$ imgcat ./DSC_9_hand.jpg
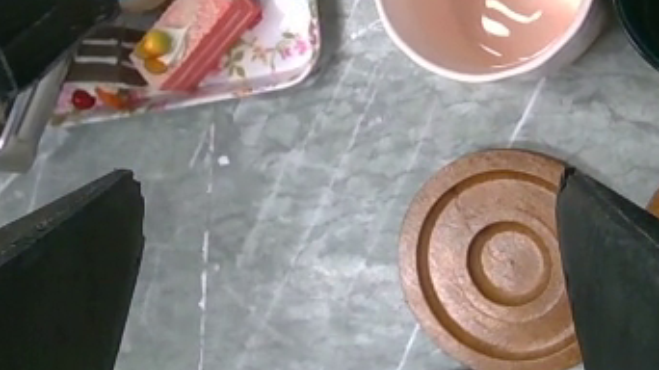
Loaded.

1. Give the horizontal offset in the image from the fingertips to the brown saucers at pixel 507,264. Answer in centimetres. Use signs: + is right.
+6.8
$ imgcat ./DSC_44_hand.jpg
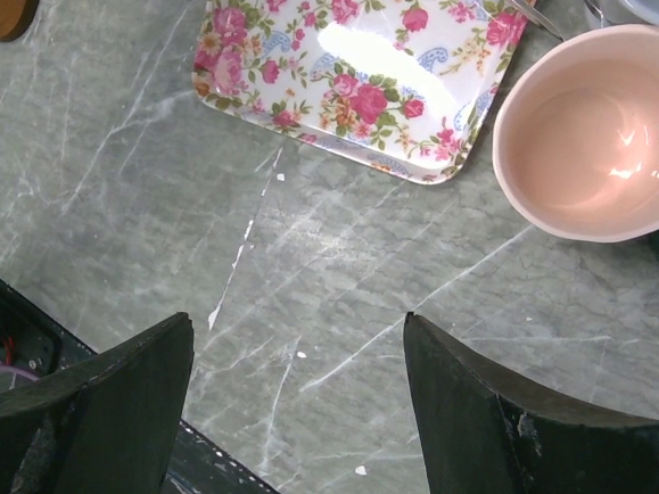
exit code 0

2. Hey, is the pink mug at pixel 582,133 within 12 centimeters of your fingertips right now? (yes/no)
No
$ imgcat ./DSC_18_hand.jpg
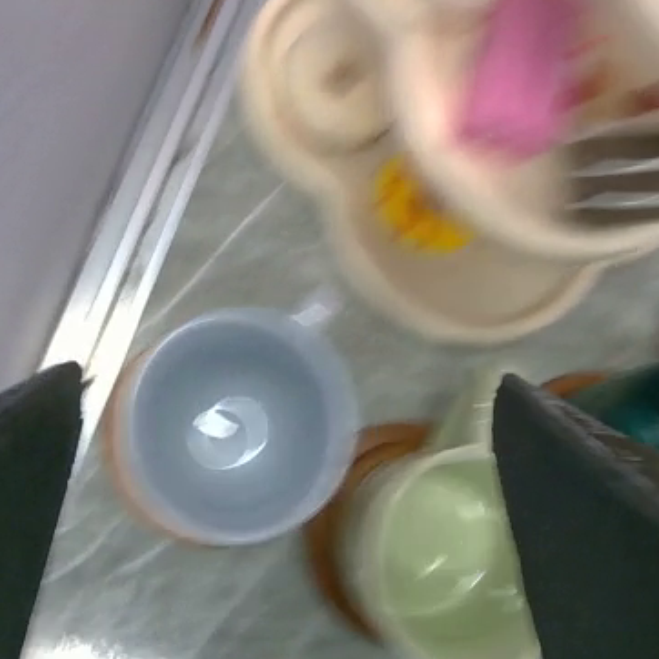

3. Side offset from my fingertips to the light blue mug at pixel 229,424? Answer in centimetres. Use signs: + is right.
-3.3
